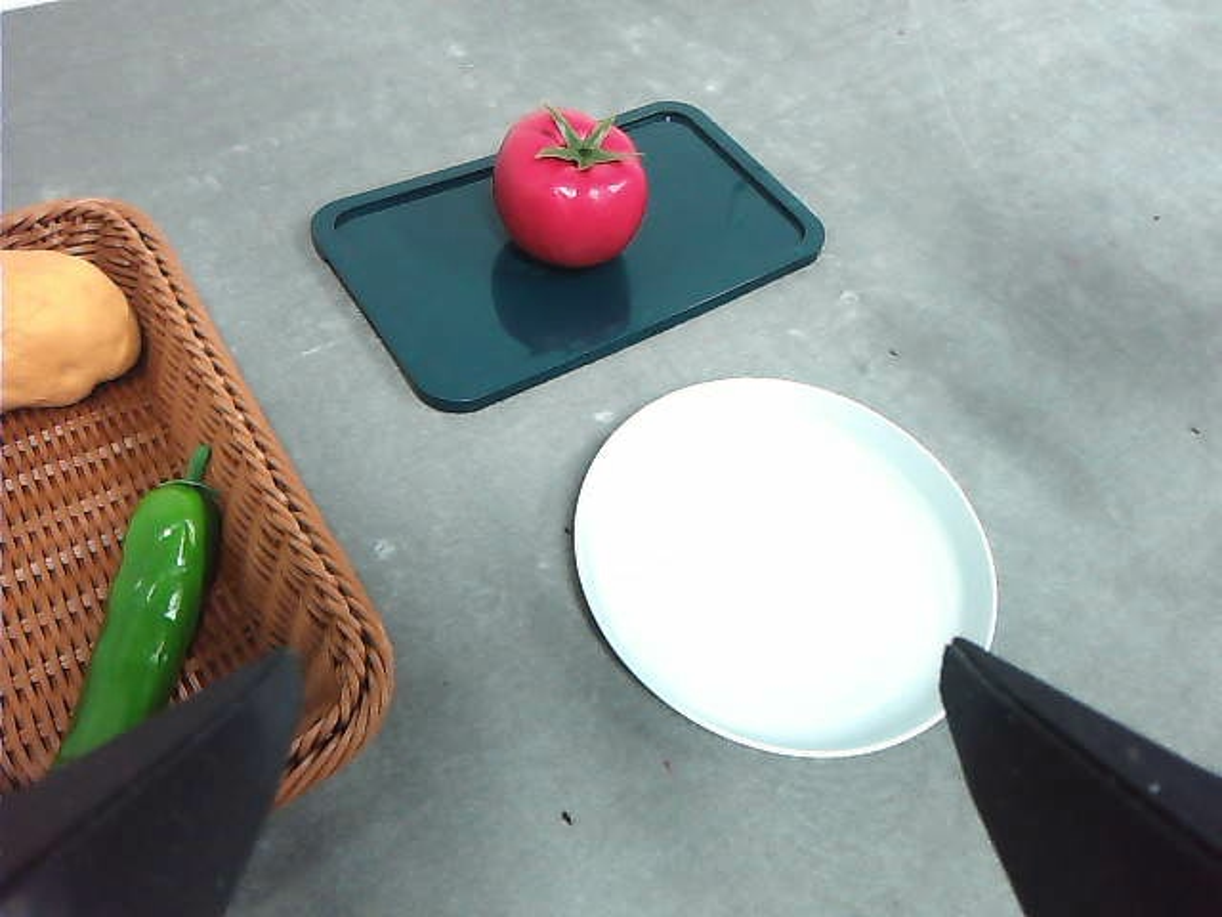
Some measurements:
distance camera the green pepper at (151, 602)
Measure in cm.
31.0 cm
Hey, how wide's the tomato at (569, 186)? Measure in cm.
8.1 cm
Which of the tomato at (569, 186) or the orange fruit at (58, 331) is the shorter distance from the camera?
the orange fruit
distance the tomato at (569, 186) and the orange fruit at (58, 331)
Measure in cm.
23.4 cm
